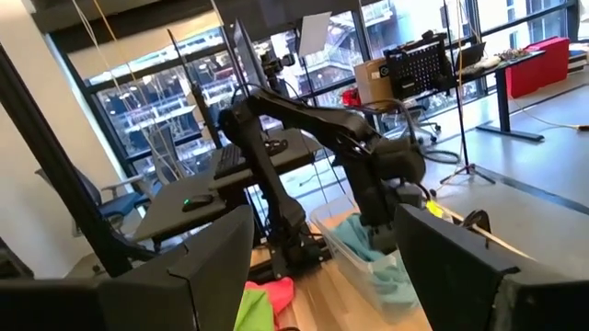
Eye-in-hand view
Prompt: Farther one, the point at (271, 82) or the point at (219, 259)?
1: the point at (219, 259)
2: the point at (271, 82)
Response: 2: the point at (271, 82)

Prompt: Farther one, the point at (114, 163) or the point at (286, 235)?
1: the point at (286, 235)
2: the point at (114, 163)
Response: 2: the point at (114, 163)

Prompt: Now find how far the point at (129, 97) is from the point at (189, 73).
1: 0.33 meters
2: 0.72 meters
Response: 2: 0.72 meters

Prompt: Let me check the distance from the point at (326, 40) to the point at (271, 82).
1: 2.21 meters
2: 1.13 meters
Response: 1: 2.21 meters

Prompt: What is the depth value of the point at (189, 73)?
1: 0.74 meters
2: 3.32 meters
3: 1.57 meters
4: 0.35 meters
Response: 2: 3.32 meters

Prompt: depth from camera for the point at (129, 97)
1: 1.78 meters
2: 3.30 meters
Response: 2: 3.30 meters

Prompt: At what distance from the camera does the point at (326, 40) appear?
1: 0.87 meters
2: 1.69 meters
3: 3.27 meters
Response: 3: 3.27 meters

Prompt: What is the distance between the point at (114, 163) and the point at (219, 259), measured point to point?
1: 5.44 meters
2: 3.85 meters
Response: 2: 3.85 meters

